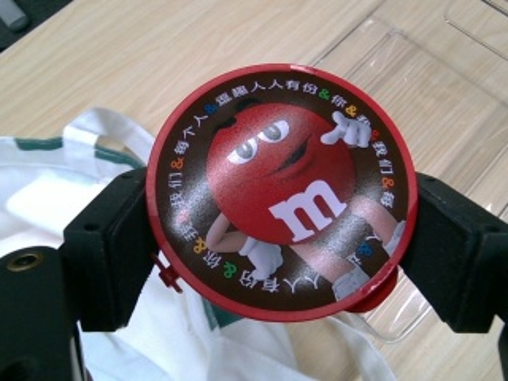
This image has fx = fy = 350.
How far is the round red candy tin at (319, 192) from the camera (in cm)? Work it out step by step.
Actual size ≈ 6.9 cm
Edge pixels: (146, 192), (416, 192)
Apparent size = 416 - 146 = 270 px
Depth = focal length * actual size / apparent size = 350 * 6.9 / 270 = 8.9 cm
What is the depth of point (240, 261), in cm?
8.4
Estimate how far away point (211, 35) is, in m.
0.353
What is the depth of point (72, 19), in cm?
36.6
